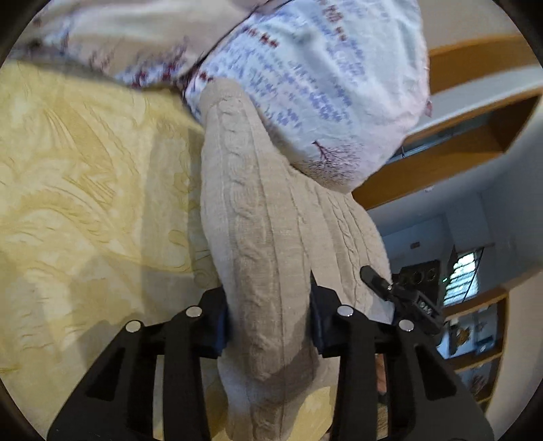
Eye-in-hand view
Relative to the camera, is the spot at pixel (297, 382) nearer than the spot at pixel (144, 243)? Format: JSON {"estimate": true}
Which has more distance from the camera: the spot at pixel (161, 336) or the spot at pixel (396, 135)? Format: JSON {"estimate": "spot at pixel (396, 135)"}
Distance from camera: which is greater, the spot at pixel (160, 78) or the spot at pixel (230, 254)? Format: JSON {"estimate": "spot at pixel (160, 78)"}
